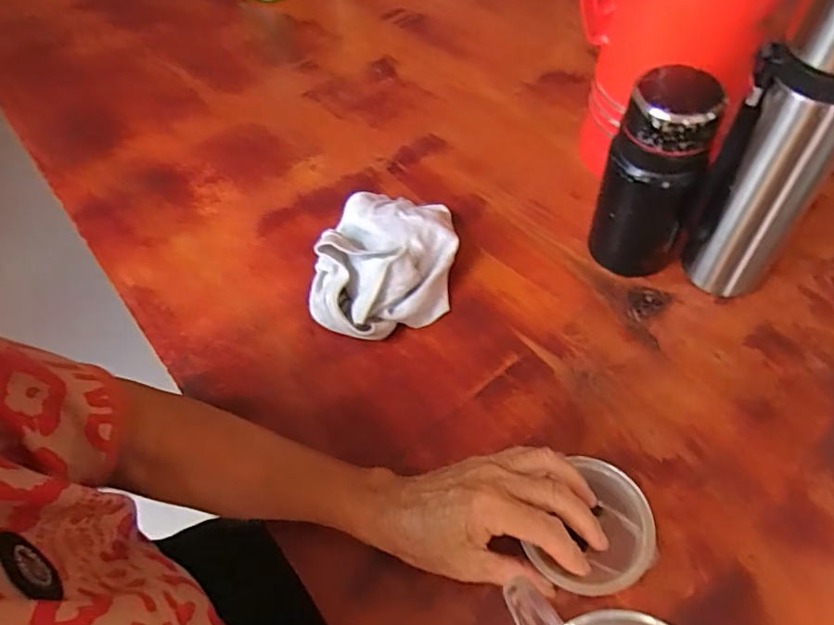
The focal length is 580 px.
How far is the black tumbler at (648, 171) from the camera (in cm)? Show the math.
Endpoints: (689, 67), (619, 276)
Actual size ≈ 17.2 cm
Size in the image = √((689 − 619)² + (276 − 67)²) = 220 px
Distance = focal length × actual size / size in the image = 580 × 17.2 / 220 = 45.3 cm
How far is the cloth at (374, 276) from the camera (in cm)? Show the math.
Endpoints: (313, 250), (458, 250)
Actual size ≈ 12.0 cm
Size in the image = 458 − 313 = 145 px
Distance = focal length × actual size / size in the image = 580 × 12.0 / 145 = 48.0 cm
